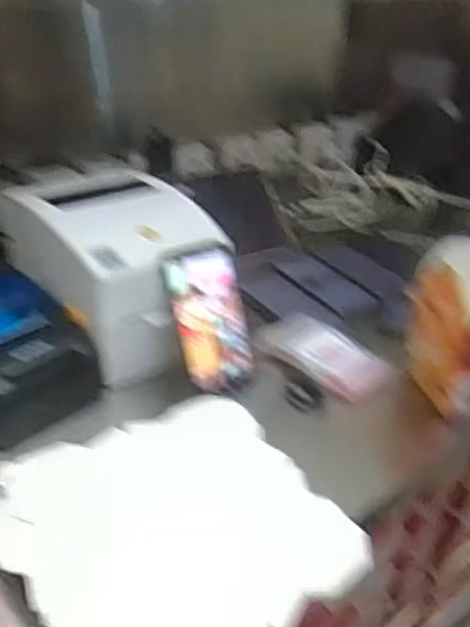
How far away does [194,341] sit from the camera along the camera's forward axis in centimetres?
70.7

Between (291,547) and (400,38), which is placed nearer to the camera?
(291,547)

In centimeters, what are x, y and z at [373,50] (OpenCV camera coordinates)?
(31.8, -60.6, 155.3)

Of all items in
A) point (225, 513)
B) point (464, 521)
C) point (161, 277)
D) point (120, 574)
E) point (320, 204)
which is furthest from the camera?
point (320, 204)

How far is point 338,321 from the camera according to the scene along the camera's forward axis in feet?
2.89

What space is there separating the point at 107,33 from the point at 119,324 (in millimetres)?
2006

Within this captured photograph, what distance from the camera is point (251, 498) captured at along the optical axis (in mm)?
602

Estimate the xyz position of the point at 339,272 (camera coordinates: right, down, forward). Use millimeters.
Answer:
(154, -61, 992)

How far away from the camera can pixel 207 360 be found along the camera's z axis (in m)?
0.72

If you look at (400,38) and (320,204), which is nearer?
(320,204)

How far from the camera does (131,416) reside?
0.69 meters

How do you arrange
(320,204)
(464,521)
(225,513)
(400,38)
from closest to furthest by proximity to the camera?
(225,513) < (464,521) < (320,204) < (400,38)

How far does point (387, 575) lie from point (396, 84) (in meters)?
1.07

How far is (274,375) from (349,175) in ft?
2.10

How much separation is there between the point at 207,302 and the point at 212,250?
0.06 metres

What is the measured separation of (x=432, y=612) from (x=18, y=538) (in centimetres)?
86.0

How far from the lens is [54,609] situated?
49.8 cm

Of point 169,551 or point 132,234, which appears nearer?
point 169,551

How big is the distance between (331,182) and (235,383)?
659 mm

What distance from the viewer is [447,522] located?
103.0cm

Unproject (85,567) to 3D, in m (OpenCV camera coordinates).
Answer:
(-0.119, 0.202, 0.538)

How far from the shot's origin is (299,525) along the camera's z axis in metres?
0.57

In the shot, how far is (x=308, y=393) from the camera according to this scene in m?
0.74
